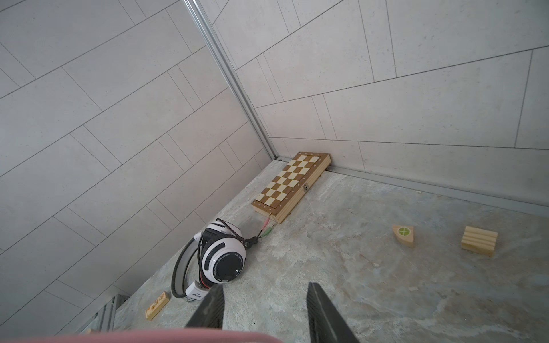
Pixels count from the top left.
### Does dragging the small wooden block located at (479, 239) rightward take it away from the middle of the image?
Yes

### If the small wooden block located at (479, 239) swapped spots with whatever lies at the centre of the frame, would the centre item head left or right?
Right

